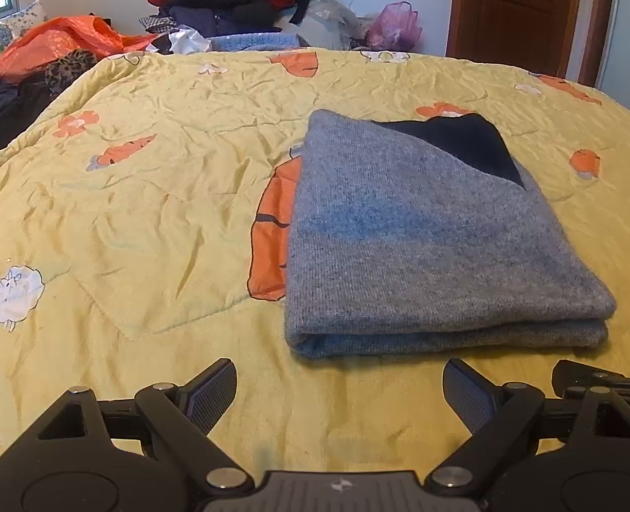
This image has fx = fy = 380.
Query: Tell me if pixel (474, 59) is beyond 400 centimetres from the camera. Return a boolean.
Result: false
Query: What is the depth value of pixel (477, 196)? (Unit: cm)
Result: approx. 28.1 centimetres
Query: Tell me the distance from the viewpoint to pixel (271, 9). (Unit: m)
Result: approx. 1.523 metres
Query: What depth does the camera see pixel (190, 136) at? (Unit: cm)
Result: approx. 42.3 centimetres
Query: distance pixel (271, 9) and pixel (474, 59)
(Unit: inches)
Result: approx. 53.4 inches
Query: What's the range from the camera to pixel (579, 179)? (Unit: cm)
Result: approx. 36.4 centimetres
